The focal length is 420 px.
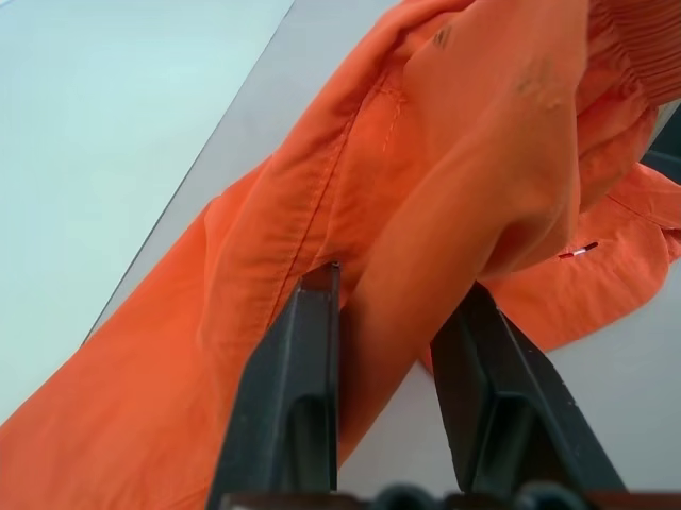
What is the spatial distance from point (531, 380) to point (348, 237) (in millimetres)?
50

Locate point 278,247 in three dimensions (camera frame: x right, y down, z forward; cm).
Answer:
(-1.5, -0.2, 10.3)

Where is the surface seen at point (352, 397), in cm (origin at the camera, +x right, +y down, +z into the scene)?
(0.2, 2.6, 7.6)

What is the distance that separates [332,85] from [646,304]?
26.8 cm

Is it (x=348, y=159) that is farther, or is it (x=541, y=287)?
(x=541, y=287)

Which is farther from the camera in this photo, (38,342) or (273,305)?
(38,342)

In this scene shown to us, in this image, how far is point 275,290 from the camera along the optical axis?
10.4cm

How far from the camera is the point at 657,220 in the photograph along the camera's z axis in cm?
26.3

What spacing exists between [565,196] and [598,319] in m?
0.222

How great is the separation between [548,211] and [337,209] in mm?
47

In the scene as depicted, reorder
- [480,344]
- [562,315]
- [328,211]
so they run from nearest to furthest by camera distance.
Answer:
1. [480,344]
2. [328,211]
3. [562,315]

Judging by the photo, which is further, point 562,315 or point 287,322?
point 562,315

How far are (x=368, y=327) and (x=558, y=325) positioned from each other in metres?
0.209

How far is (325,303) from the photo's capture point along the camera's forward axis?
0.072 meters

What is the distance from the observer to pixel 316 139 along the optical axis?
10.1cm

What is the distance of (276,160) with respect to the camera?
105 millimetres

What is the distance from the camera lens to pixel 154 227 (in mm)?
323

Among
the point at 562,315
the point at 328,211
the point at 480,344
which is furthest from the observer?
the point at 562,315

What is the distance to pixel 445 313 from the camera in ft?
0.229

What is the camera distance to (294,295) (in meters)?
0.074

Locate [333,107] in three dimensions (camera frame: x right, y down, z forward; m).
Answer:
(-0.001, -0.035, 0.101)

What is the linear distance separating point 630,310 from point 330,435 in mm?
264

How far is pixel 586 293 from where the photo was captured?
0.249 m
